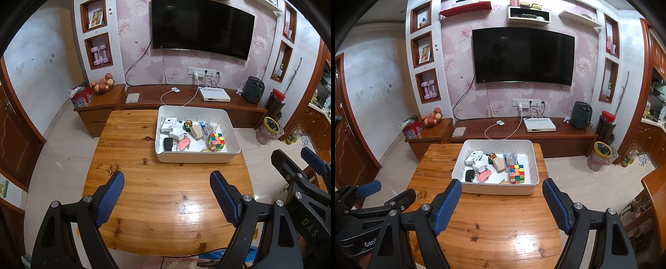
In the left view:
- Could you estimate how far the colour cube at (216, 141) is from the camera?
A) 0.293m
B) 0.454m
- B)
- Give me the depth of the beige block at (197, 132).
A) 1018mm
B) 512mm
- B)
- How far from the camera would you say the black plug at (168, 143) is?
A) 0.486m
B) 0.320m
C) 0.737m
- A)
